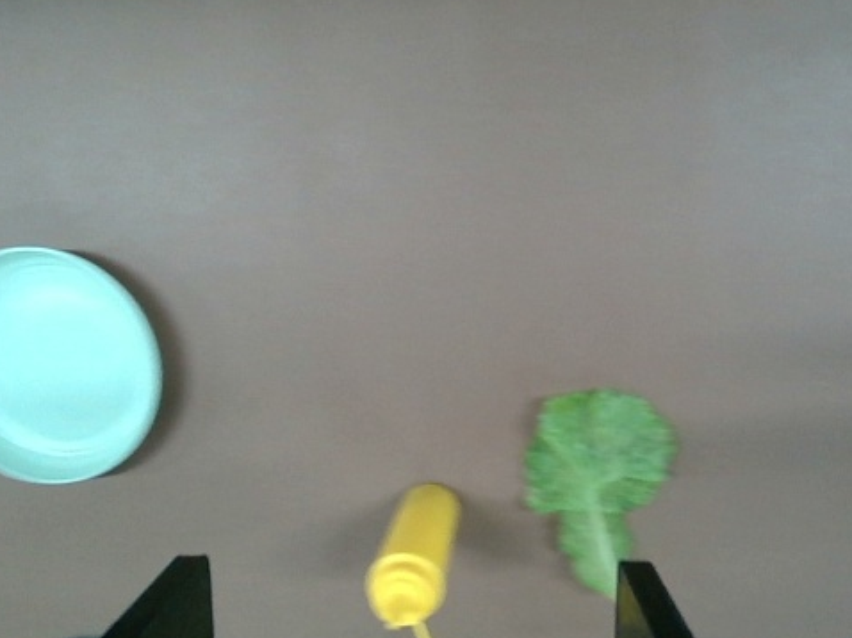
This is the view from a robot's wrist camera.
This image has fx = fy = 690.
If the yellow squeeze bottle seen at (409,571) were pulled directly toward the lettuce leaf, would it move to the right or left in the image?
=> right
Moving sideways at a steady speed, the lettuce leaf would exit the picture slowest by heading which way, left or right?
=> left
